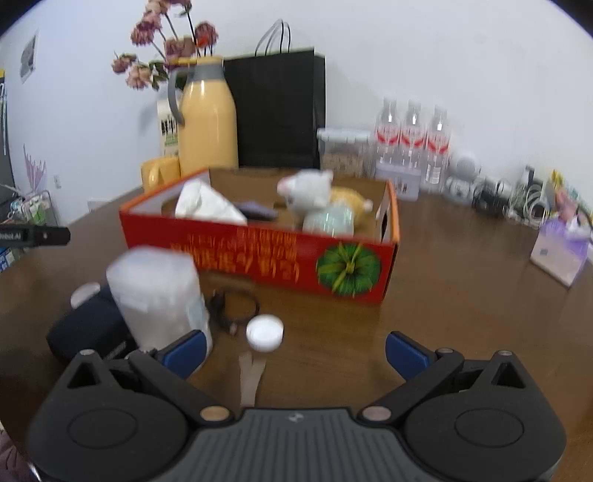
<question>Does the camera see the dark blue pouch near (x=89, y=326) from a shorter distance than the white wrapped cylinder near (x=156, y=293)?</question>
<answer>No</answer>
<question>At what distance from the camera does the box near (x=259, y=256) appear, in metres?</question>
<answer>0.263 metres</answer>
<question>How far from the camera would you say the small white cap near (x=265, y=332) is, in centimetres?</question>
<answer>21.8 centimetres</answer>
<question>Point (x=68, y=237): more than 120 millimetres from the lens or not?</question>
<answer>Yes</answer>
